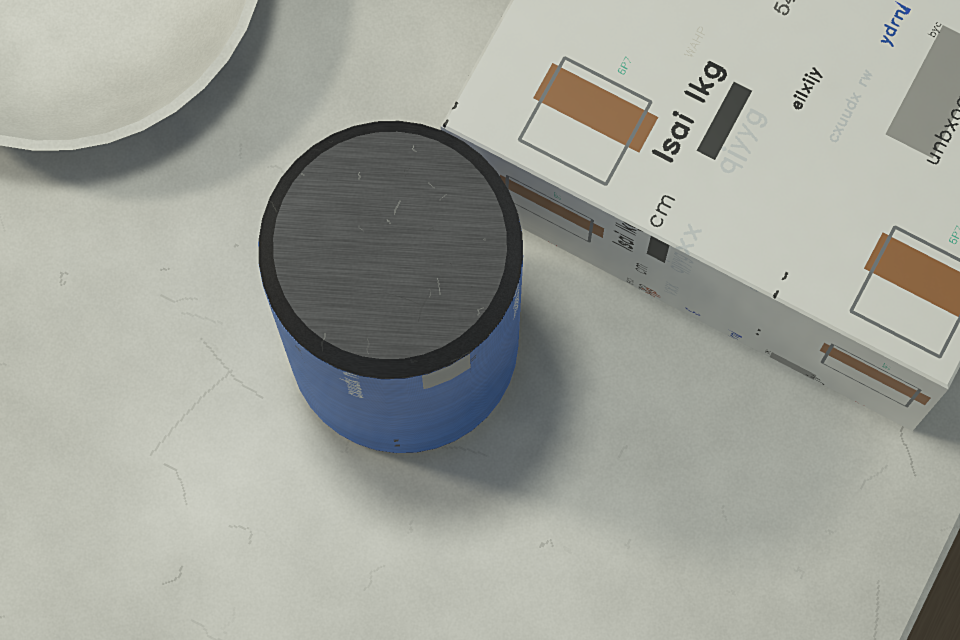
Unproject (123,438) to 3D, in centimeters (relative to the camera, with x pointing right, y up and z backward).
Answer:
(-10.2, -3.4, -82.3)

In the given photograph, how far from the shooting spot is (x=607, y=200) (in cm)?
76.8

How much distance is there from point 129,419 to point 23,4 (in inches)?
5.05

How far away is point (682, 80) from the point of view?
2.544 feet

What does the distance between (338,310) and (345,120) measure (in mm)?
148

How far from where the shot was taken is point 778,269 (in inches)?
30.09

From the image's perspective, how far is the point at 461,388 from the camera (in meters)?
0.746

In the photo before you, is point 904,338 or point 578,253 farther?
point 578,253

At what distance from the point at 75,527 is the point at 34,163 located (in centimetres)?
10.8

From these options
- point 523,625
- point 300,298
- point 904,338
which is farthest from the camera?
point 523,625

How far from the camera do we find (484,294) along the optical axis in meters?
0.707

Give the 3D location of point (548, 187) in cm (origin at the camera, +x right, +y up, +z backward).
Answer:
(1.9, 3.6, -77.5)

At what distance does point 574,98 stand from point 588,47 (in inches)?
0.59

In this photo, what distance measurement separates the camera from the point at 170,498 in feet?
2.689

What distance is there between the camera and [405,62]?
0.846 m

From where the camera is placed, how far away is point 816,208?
2.519 feet

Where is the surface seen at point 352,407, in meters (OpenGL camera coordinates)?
(-0.034, -0.023, -0.757)

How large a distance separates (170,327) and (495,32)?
0.134m

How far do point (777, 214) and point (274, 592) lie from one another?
0.180 m

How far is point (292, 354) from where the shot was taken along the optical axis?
74.4 cm

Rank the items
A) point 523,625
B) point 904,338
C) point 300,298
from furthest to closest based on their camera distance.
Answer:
point 523,625 → point 904,338 → point 300,298

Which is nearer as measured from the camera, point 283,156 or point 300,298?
point 300,298
